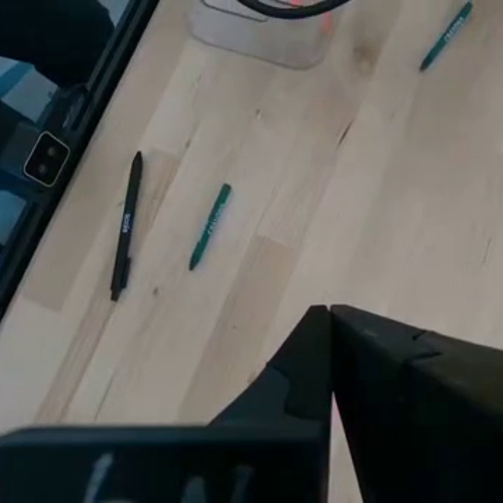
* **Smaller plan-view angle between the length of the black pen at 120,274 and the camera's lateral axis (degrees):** 83
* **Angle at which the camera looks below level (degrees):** 79
